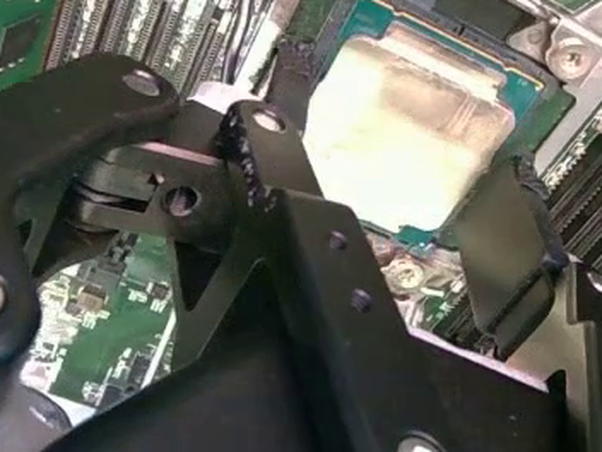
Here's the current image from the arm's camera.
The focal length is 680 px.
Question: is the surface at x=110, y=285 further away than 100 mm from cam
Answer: yes

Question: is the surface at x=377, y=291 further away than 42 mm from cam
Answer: yes

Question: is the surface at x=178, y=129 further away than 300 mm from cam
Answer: no

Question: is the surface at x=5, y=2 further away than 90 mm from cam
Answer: yes

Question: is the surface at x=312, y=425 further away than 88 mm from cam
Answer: no

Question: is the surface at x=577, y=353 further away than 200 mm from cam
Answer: no

